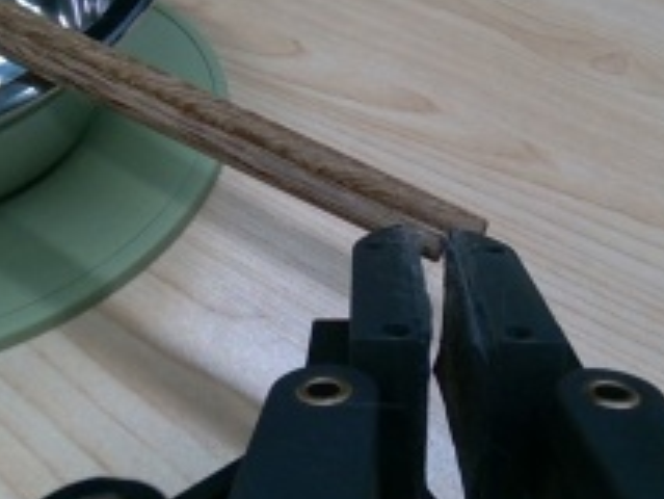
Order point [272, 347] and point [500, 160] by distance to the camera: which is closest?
point [272, 347]
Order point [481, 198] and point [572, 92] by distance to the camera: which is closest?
point [481, 198]
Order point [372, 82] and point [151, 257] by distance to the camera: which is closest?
point [151, 257]
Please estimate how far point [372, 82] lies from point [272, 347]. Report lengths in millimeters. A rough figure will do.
102 mm
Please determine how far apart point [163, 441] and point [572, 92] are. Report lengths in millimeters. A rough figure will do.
164 mm
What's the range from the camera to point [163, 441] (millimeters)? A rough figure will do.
142 mm
